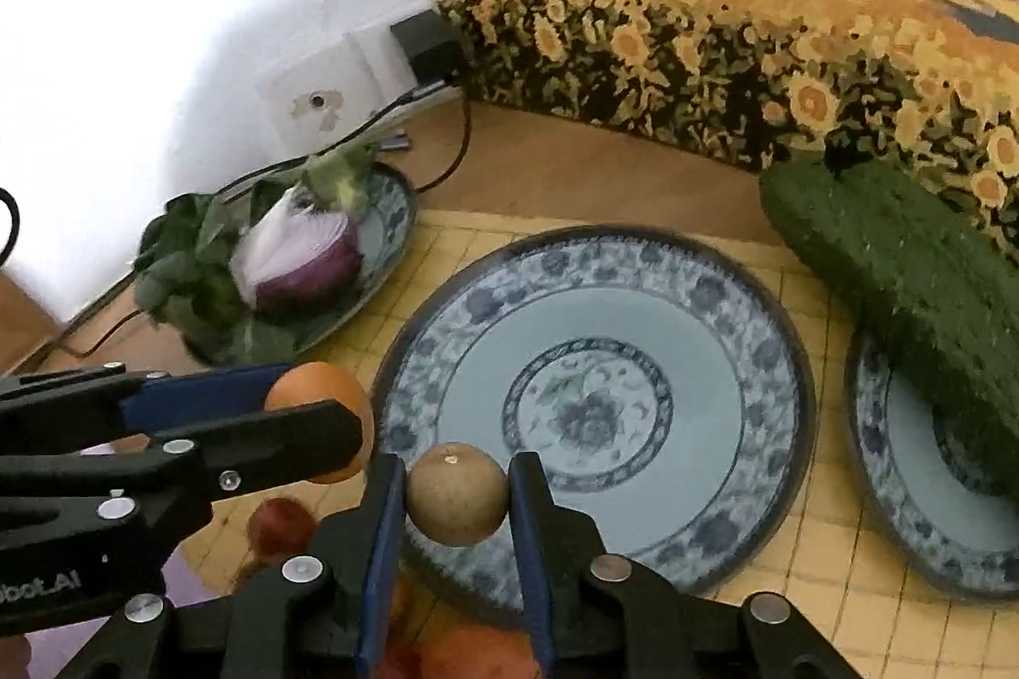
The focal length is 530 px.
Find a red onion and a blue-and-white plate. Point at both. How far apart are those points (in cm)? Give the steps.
Red onion: pixel (298, 258), depth ~ 24.5 cm
Blue-and-white plate: pixel (628, 355), depth ~ 20.8 cm
Gap across the image ~ 15.3 cm
Depth gap = 24.5 - 20.8 = 3.7 cm
Straight-line distance = sqrt(gap across the image**2 + depth gap**2) = sqrt(15.3**2 + 3.7**2) = 15.7 cm
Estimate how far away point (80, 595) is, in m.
0.061
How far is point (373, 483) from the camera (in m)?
0.105
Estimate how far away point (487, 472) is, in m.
0.110
